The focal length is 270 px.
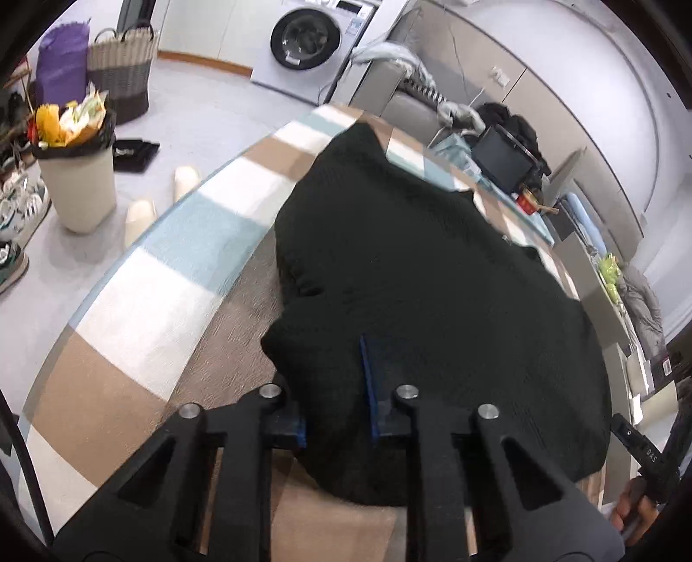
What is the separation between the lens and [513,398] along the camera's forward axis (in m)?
0.177

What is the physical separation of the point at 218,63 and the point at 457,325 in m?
2.797

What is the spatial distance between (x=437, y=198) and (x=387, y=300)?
165 mm

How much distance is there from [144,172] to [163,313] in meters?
1.069

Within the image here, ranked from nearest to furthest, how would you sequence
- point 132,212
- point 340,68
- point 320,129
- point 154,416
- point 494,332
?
point 154,416
point 494,332
point 320,129
point 132,212
point 340,68

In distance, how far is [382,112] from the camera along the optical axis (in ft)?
4.921

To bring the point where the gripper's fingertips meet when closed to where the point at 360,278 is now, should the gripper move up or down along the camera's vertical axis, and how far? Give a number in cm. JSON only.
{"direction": "up", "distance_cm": 3.0}

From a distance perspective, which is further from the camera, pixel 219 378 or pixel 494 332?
pixel 494 332

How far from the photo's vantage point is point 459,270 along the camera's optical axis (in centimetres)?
24.0

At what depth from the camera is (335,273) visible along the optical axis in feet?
0.580

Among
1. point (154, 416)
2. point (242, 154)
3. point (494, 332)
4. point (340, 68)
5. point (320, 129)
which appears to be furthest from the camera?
point (340, 68)

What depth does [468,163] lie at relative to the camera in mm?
1004

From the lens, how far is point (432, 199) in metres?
0.280

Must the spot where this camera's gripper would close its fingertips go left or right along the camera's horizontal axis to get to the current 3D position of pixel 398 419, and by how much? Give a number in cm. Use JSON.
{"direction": "right", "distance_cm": 2.0}

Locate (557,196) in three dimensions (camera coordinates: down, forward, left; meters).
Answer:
(-0.870, 2.211, -2.566)

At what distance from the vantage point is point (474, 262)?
0.860 ft

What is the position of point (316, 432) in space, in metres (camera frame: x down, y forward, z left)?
(0.064, 0.091, 0.008)

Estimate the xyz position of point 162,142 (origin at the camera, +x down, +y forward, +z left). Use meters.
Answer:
(-0.625, 0.970, 0.845)

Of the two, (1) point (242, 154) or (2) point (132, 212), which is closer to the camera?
(1) point (242, 154)

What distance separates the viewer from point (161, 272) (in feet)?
0.495

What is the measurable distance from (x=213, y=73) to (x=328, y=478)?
267.2 centimetres

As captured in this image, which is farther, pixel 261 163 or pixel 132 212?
pixel 132 212

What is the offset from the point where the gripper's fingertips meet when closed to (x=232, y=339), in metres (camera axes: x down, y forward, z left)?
(0.007, 0.019, 0.064)

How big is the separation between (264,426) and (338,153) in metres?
0.261

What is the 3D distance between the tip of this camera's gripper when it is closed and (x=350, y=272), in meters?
0.063

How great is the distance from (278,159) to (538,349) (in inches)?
14.50

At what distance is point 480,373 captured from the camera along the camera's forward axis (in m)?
0.180
